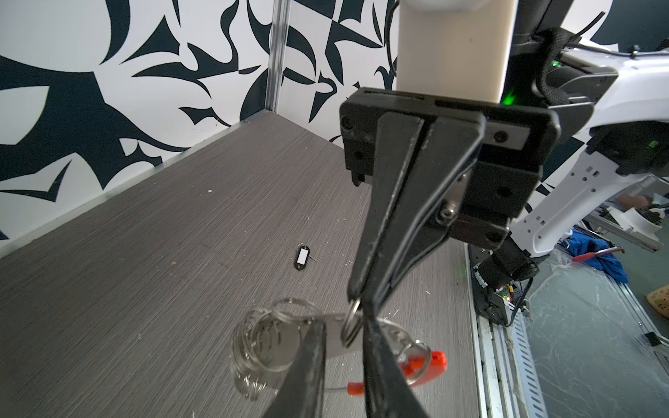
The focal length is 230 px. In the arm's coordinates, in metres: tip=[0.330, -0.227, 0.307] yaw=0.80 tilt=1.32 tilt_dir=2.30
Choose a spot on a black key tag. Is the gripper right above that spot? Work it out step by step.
Black key tag: pixel (300, 258)
Going straight down, the gripper lands at: (340, 334)
Error right in the image ≈ 0.001 m
Error up in the image ≈ 0.230 m
Image right, in the arm's axes = (cos(yaw), sin(yaw)) = (cos(0.80), sin(0.80)) = (0.697, 0.717)
Image up, in the arm's axes = (-sin(yaw), cos(yaw)) = (-0.717, 0.697)
Move = error right * image right + error up * image up = 0.001 * (0.697, 0.717) + 0.230 * (-0.717, 0.697) = (-0.164, 0.161) m
Target = tip + move = (0.330, -0.227) + (-0.164, 0.161) = (0.166, -0.066) m
Distance to move = sqrt((-0.164)^2 + 0.161^2) = 0.230 m
Lined up (within 0.02 m)? 0.230 >= 0.02, so no
